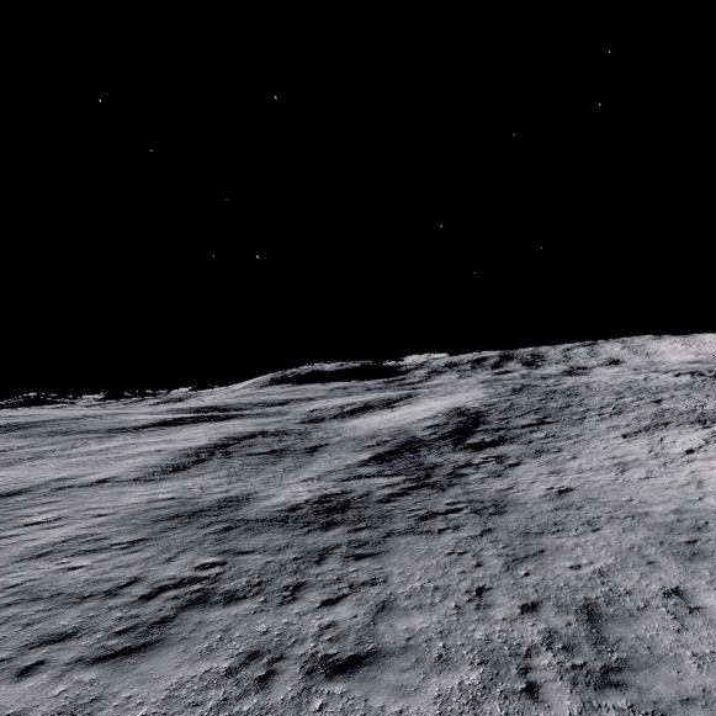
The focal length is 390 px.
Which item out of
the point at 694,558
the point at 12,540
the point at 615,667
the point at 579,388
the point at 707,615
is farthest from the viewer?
the point at 579,388

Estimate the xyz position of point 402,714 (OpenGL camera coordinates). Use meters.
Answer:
(0.63, -5.09, -5.54)

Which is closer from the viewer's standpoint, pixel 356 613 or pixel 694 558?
pixel 356 613

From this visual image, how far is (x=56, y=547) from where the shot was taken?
1203 cm

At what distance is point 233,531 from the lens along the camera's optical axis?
1269 cm

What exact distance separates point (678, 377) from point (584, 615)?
47.0 meters

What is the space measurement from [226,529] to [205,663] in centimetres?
648

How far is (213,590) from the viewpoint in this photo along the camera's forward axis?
9058mm

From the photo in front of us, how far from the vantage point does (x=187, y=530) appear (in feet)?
42.7

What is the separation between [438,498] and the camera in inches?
619

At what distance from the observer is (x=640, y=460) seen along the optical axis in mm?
18888

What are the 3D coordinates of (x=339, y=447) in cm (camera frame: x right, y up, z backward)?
(-124, -633, -2698)

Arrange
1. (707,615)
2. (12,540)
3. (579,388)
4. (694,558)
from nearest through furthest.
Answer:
(707,615) < (694,558) < (12,540) < (579,388)

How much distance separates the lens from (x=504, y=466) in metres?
20.0

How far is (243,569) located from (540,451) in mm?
17818

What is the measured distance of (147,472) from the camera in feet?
72.5

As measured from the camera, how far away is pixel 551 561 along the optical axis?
9965 mm

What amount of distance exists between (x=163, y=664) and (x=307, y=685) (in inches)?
102

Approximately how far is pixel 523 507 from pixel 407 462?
855cm

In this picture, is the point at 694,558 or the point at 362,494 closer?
the point at 694,558

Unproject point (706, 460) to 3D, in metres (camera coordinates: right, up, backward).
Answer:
(16.12, -4.84, -17.89)

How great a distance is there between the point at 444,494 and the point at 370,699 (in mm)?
10872

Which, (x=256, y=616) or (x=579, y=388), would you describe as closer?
(x=256, y=616)
